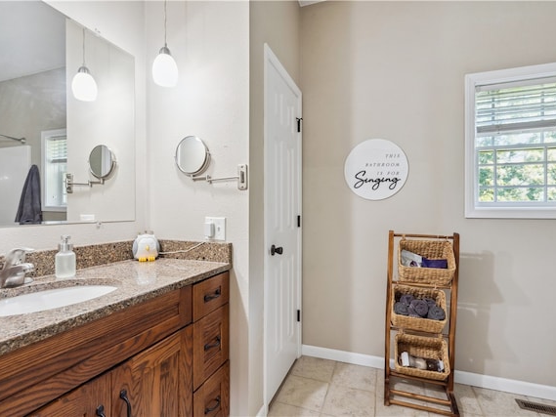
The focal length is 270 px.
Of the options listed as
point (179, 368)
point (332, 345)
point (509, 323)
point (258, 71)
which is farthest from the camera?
point (332, 345)

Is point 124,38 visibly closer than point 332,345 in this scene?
Yes

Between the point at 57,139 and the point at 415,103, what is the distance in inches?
84.1

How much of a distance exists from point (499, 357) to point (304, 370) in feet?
4.36

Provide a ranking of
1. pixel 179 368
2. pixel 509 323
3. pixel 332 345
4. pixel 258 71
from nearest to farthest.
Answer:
pixel 179 368 → pixel 258 71 → pixel 509 323 → pixel 332 345

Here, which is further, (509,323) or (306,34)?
(306,34)

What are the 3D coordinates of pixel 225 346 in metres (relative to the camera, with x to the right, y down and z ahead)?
(-0.27, 0.70, 1.38)

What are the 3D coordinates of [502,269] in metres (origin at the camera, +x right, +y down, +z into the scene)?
(1.49, 0.40, 1.75)

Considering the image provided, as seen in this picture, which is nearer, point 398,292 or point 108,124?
point 108,124

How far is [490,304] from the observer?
1.77 metres

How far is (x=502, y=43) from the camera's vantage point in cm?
173

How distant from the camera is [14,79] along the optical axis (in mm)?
1137

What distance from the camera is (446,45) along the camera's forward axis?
72.9 inches

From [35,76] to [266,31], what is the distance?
113 centimetres

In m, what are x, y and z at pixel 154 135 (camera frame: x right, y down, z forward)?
(-0.73, -0.43, 1.64)

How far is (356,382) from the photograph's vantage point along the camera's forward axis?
1.88m

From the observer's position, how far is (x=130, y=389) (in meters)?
0.90

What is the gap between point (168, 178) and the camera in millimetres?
1598

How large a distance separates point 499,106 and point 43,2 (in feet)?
8.52

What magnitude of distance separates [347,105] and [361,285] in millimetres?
1396

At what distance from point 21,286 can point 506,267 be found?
8.35ft

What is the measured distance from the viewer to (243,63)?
139 centimetres

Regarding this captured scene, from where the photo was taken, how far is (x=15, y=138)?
1.12 metres
